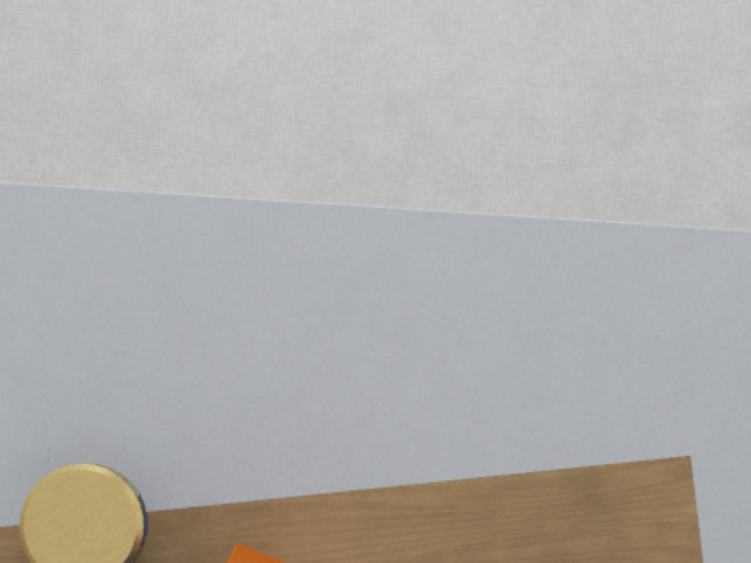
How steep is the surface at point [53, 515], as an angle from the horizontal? Around 0 degrees.
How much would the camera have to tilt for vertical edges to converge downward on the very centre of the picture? Around 9 degrees.
